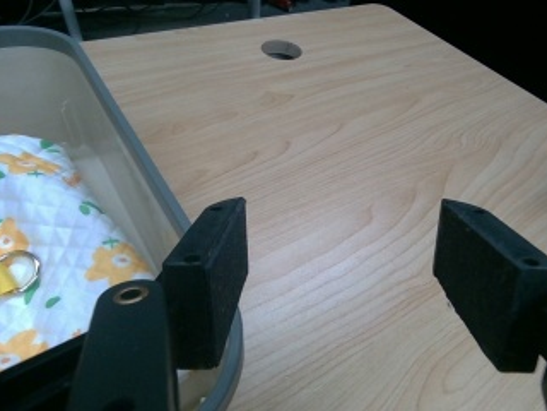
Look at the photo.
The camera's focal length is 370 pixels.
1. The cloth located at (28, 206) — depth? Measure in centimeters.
21.7 cm.
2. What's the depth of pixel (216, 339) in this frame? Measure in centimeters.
7.7 cm.
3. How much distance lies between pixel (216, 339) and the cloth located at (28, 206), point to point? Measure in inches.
7.5 in.
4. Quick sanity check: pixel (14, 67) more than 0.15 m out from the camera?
Yes.
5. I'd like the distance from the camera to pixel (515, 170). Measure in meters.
0.340 m.
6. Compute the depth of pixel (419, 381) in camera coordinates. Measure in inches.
8.2 in.
